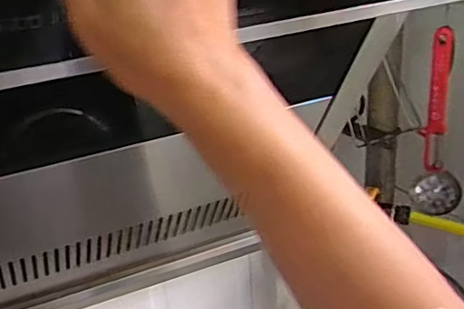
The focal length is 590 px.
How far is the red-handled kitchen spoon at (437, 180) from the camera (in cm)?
80.2
